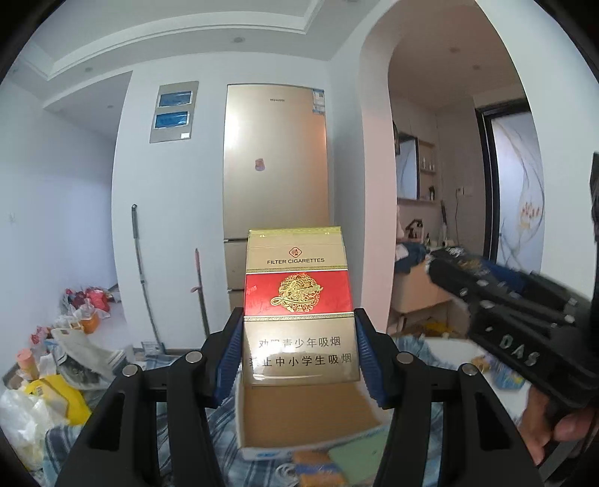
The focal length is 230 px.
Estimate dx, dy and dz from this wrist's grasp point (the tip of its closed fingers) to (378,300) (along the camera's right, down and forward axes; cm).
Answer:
(51.6, 27.6, 128.7)

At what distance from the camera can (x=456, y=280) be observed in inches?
4.65

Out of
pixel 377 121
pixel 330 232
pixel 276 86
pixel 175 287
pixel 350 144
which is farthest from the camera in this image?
pixel 175 287

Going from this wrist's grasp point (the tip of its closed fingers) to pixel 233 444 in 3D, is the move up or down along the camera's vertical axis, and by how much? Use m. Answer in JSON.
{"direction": "down", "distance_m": 0.266}

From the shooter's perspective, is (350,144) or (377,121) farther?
(350,144)

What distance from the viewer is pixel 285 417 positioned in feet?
1.075

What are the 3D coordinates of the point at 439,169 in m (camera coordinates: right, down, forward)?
(1.403, -0.835, 1.891)

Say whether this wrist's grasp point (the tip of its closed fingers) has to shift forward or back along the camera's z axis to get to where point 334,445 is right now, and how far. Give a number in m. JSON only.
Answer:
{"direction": "forward", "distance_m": 0.115}

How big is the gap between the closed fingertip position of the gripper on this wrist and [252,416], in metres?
0.330

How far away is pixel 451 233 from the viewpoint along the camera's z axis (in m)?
1.873

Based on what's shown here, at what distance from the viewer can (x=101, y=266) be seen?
2351 millimetres

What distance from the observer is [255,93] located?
3.129 feet

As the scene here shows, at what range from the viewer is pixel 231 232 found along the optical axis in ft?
3.442

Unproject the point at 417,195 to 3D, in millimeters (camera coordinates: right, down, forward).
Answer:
(1081, -522, 1866)

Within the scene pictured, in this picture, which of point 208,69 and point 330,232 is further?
point 208,69

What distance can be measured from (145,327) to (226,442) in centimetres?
165.8

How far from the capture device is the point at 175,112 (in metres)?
1.273

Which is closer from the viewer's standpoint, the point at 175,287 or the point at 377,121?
the point at 377,121

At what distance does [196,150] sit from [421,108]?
7.008 ft

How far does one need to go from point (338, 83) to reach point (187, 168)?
129.2 centimetres

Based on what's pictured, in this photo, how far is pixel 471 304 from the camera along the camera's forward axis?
9.6 centimetres

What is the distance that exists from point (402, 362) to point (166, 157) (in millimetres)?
1743

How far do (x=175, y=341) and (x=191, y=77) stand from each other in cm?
208.8

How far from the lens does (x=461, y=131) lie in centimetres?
157.0

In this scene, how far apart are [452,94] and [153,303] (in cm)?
317.6

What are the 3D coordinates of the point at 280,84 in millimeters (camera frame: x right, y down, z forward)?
(-101, -884, 975)

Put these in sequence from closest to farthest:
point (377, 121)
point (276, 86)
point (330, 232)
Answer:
1. point (330, 232)
2. point (276, 86)
3. point (377, 121)
